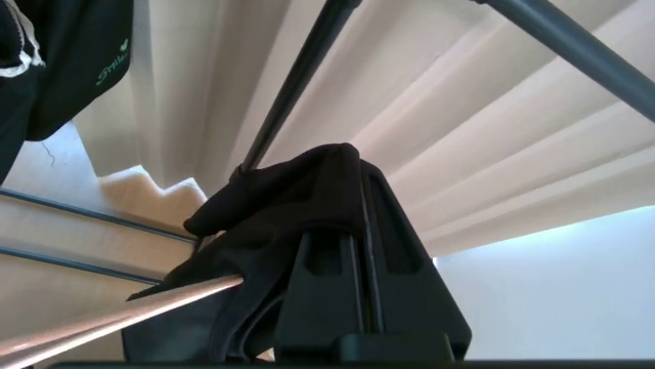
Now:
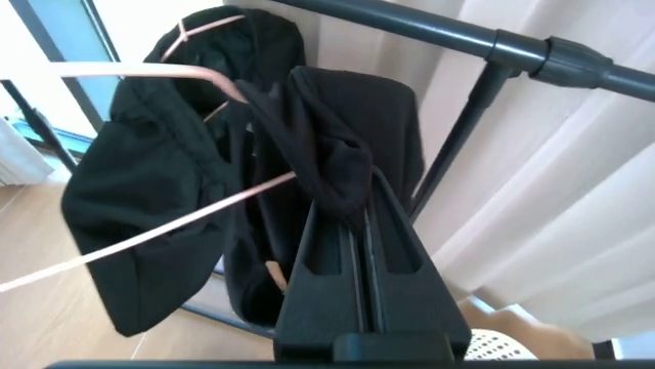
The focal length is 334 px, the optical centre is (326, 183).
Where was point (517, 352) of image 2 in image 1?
hidden
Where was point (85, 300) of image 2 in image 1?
out of view
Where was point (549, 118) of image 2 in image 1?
[422, 53]
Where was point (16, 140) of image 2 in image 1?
out of view
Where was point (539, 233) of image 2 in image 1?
[396, 171]
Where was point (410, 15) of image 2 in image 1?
out of view
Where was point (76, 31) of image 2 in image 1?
out of view
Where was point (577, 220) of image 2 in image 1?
[428, 162]
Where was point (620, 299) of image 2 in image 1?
[446, 228]
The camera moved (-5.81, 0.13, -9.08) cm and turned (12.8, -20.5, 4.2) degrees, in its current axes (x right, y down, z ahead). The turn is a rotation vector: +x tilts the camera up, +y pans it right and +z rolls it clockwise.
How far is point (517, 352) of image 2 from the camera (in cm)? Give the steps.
In image 1: hidden, so can't triangulate
Estimated depth ~ 93.7 cm
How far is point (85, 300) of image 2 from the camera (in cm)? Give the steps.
In image 1: out of view, so can't triangulate
Estimated depth ~ 115.1 cm
